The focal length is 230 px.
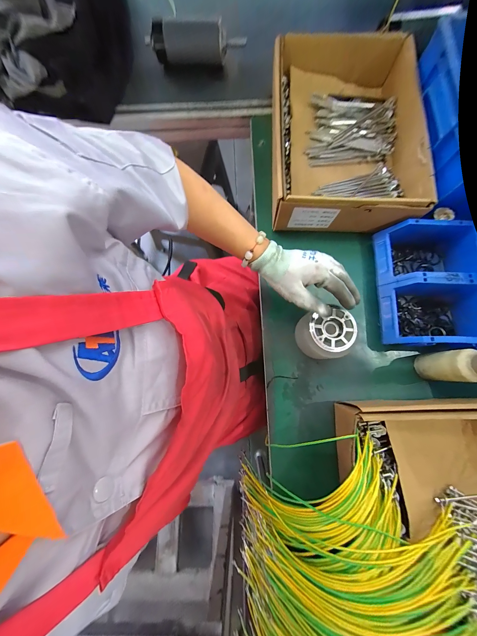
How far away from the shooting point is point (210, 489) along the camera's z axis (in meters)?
0.910

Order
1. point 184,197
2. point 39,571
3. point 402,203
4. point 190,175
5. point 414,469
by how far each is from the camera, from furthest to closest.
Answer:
point 402,203
point 414,469
point 190,175
point 184,197
point 39,571

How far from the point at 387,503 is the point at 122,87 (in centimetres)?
97.4

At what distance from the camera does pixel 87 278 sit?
133 mm

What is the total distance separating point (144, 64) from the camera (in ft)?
1.911

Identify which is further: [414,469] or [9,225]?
[414,469]

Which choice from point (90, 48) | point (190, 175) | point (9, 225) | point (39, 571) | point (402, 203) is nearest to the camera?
point (9, 225)

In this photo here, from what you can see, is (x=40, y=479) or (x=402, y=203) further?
(x=402, y=203)

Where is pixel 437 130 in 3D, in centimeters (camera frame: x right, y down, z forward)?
(34.0, -31.9, 40.0)

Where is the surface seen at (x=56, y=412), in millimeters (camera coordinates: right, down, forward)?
(-98, 51, 126)

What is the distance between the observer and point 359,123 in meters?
0.479

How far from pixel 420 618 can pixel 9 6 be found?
1.133 metres

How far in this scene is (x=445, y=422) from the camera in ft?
1.205

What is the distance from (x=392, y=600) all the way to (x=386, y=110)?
0.800 m

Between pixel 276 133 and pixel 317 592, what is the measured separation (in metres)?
0.693

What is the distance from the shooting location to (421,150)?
1.376 feet

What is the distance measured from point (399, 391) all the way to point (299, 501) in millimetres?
250

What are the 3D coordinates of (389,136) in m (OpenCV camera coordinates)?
(0.310, -0.372, 0.482)

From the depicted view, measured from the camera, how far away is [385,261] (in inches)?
17.01

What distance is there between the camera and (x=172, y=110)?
561 millimetres

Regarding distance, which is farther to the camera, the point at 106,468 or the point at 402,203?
the point at 402,203

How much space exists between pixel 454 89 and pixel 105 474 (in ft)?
2.275

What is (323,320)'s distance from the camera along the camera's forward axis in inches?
14.75
